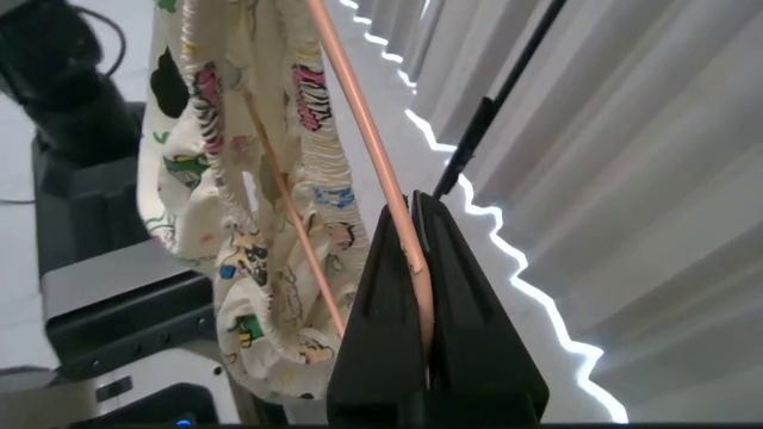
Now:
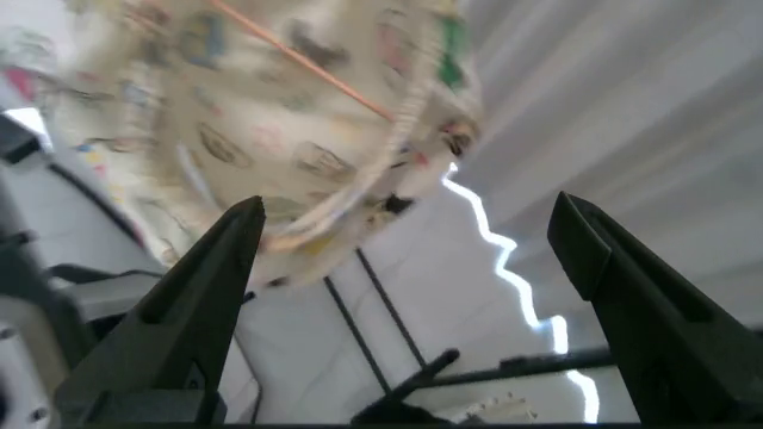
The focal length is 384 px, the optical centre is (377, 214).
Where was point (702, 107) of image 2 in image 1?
out of view
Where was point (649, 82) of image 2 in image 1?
out of view
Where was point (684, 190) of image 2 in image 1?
out of view
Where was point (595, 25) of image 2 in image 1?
[697, 113]
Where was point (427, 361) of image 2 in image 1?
out of view
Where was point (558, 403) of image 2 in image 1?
out of view
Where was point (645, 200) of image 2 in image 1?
out of view
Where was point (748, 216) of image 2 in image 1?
out of view
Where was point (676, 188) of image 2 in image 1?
out of view
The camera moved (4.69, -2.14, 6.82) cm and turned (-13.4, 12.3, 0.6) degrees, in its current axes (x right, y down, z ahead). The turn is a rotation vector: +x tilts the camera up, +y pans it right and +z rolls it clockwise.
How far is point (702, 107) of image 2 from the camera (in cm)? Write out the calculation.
Match in image 1: out of view, so can't triangulate
Depth by eye ≈ 79.3 cm
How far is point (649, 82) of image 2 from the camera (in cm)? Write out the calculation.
Match in image 1: out of view, so can't triangulate
Depth by eye ≈ 85.5 cm
